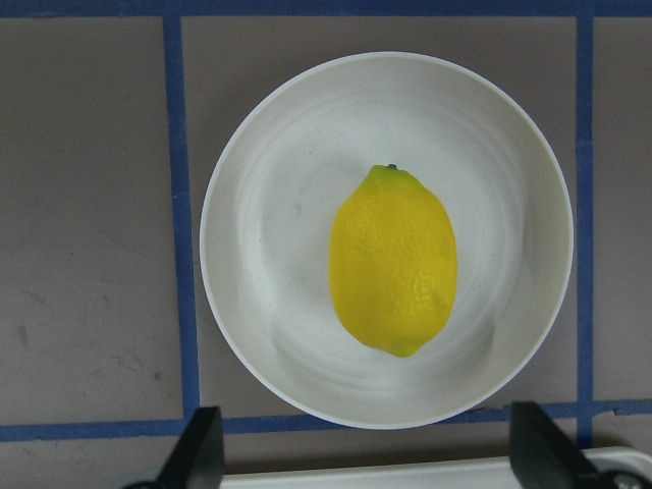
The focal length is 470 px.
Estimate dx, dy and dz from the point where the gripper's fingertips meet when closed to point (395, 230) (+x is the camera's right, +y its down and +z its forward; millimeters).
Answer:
(18, -64, 49)

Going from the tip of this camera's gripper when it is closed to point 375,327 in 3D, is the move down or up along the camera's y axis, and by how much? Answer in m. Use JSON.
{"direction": "up", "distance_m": 0.020}

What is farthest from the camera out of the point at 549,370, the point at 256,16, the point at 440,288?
the point at 549,370

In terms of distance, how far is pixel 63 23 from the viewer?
0.255 m

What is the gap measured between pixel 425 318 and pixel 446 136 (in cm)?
11.0

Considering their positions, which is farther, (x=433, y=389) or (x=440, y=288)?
(x=433, y=389)

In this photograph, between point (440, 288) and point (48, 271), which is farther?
point (48, 271)

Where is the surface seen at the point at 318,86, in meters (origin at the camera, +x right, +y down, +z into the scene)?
(-0.005, -0.082, 0.245)

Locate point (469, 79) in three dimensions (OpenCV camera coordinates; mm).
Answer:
(73, -85, 244)

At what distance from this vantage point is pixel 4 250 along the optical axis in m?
0.264

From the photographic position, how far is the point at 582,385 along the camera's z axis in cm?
28.6

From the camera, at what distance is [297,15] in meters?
0.261

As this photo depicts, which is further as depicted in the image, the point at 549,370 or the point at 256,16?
the point at 549,370

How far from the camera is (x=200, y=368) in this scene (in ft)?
0.902

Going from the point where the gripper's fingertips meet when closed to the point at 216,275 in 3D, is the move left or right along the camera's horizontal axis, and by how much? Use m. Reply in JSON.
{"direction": "left", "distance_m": 0.070}

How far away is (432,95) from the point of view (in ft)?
0.840

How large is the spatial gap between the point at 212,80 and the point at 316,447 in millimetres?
220

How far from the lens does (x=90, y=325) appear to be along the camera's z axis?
27.0 cm

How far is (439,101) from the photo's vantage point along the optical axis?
0.258m

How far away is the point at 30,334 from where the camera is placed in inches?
10.57

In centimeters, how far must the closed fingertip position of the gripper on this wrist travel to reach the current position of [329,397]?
10.5

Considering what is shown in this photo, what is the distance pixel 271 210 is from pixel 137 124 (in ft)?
0.288

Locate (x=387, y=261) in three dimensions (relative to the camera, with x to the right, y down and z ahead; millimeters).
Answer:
(26, 7, 208)

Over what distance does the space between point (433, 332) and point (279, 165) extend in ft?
0.394

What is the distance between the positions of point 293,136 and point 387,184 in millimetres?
68

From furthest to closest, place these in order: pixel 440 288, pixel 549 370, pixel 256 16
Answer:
pixel 549 370 → pixel 256 16 → pixel 440 288

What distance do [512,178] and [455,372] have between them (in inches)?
4.49
